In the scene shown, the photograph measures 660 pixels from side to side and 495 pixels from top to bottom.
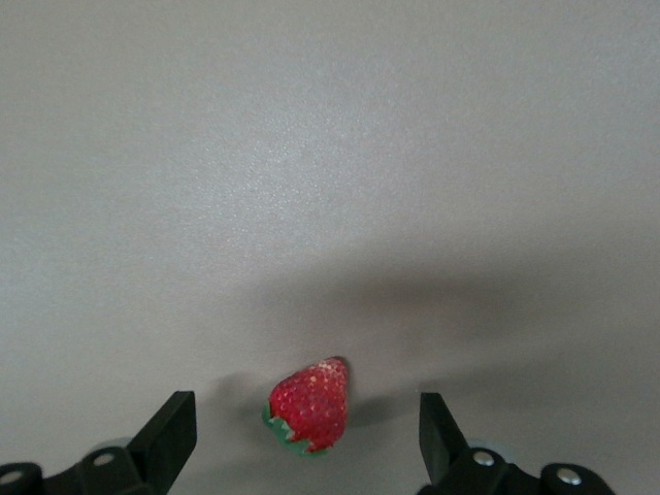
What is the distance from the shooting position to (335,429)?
0.471ft

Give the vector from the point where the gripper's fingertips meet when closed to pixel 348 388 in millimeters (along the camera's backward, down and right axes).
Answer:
(-1, -6, 16)

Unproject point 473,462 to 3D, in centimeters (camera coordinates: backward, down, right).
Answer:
(-10.4, 5.5, 3.7)

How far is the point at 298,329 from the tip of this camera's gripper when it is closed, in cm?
3.0

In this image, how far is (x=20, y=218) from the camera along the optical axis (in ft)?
0.57

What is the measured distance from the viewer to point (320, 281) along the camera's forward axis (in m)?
0.16

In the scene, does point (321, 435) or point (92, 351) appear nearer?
point (321, 435)

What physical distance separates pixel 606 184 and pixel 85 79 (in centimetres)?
21.7

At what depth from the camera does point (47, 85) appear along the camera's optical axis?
0.557 feet

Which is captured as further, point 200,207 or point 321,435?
point 200,207

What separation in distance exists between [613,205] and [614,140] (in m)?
0.03

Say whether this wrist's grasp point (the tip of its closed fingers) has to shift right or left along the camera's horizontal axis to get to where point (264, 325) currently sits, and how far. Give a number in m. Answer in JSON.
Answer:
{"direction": "left", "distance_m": 0.018}

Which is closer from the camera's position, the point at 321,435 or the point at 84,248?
the point at 321,435

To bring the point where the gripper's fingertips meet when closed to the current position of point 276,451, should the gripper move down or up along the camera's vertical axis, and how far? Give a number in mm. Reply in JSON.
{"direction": "down", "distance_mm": 23}

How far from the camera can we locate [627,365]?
0.16 metres

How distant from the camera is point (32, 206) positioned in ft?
0.57

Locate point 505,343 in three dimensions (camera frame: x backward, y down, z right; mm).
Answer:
(-159, 37, 69)

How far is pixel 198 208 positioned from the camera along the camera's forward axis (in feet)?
0.55

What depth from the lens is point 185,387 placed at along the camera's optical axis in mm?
172

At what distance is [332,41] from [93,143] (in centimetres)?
11.0

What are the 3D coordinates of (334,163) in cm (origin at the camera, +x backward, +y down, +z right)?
(-16.1, -3.6, 0.1)

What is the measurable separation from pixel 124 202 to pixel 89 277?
3.7cm

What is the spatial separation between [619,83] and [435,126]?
70mm

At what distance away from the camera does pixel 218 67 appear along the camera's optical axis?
0.536 feet

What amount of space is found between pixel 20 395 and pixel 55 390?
0.67 inches
